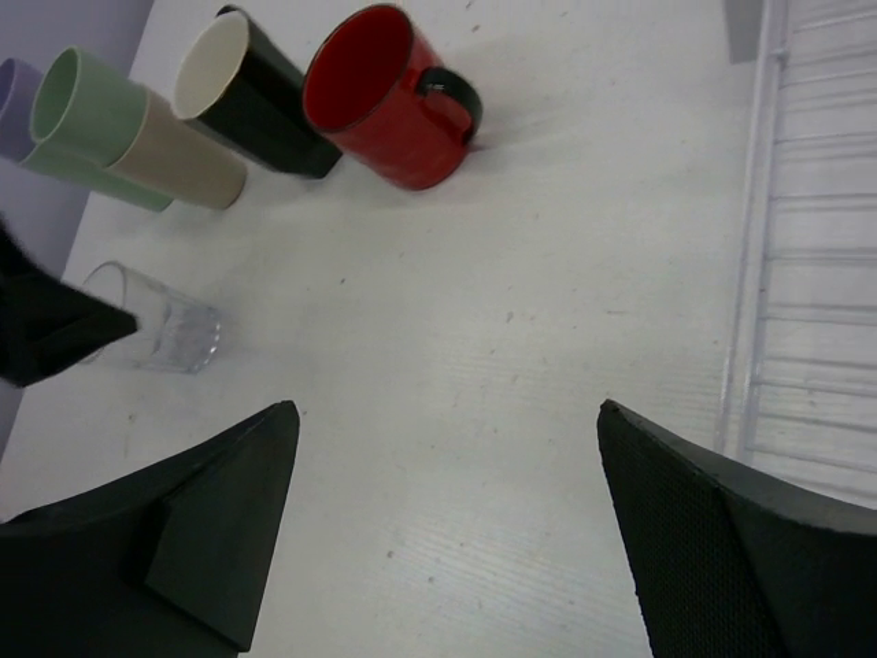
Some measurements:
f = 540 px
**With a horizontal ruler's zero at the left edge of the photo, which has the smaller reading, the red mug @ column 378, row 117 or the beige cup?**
the beige cup

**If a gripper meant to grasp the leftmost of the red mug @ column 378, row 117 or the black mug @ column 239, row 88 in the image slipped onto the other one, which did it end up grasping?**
the red mug

